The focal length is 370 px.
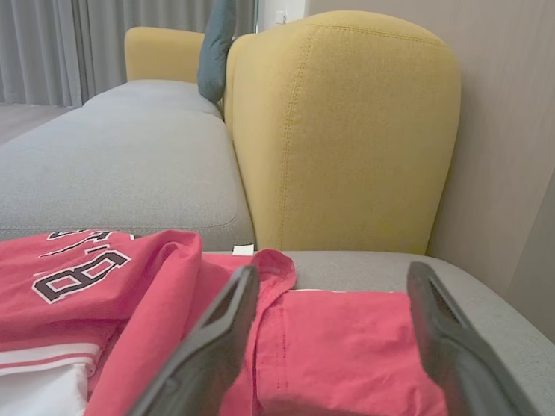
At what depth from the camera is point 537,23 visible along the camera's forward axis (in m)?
0.464

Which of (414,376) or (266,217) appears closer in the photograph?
(414,376)

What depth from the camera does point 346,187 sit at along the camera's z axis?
1.882 ft

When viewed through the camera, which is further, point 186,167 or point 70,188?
point 186,167

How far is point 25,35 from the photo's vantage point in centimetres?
328.2

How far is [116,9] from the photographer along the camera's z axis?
3330 mm

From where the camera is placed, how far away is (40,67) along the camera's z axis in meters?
3.376

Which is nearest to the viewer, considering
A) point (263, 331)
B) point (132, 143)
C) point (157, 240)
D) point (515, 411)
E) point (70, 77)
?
point (515, 411)

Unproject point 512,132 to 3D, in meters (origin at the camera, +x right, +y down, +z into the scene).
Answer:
(0.336, -0.110, 0.498)

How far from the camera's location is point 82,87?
345.0 centimetres

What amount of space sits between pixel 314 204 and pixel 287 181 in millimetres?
55

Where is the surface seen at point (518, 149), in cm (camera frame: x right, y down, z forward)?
(33.8, -8.4, 48.5)

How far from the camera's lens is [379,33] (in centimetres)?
52.8

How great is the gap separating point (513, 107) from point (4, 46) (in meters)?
3.906

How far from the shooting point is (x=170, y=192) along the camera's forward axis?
699mm

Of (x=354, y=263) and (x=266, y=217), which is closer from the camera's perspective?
(x=354, y=263)

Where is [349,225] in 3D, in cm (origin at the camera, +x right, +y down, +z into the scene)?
(12.0, 2.8, 60.0)

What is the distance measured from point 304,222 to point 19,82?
367.8 centimetres

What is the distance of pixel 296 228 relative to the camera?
0.602 metres

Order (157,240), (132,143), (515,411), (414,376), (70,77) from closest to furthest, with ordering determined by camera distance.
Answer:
(515,411)
(414,376)
(157,240)
(132,143)
(70,77)

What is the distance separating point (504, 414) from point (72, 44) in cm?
391.3

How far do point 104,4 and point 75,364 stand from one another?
3725 millimetres

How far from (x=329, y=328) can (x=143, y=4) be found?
3722 mm
